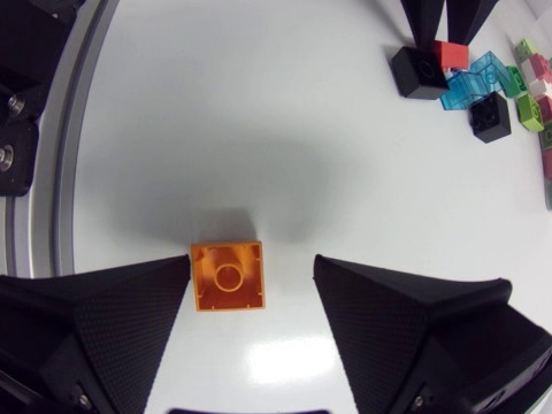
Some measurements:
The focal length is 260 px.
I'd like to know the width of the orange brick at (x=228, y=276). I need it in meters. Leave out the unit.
0.032

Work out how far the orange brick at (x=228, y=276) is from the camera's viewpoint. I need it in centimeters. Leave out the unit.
11.4

